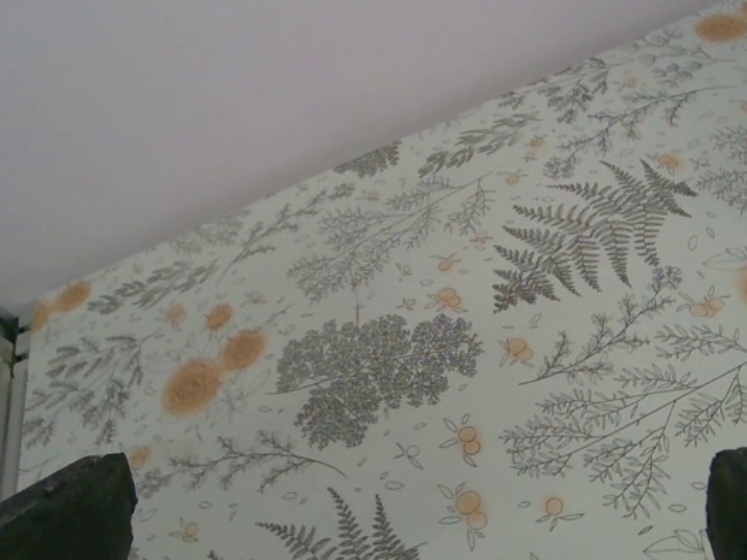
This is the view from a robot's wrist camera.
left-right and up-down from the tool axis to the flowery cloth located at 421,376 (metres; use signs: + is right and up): [0.005, -0.142]
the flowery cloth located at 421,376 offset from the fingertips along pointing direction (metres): 0.231
